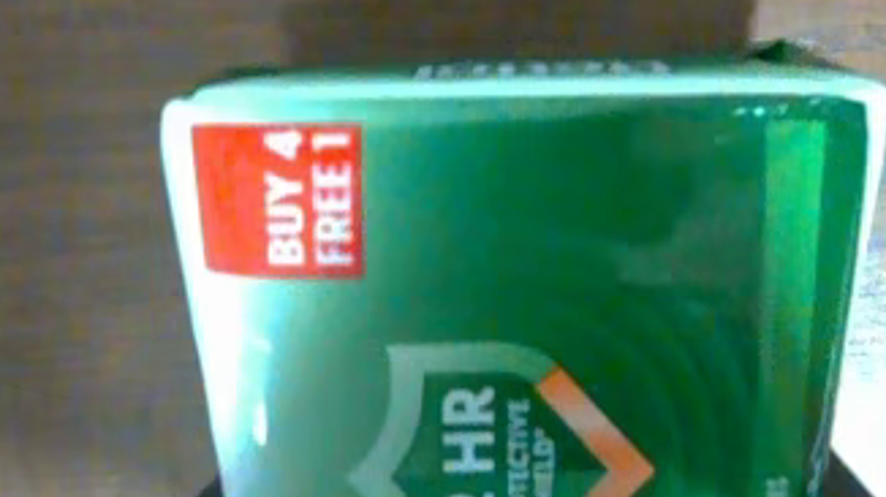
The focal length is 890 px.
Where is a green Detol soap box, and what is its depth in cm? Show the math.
Pixel: (517, 253)
Edges: (202, 355), (838, 355)
Apparent size = 838 - 202 = 636 px
True size ≈ 4.9 cm
Distance = focal length · true size / apparent size = 890 · 4.9 / 636 = 6.9 cm
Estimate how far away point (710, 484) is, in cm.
6.9
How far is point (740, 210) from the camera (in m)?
0.064
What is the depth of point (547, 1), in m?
0.090
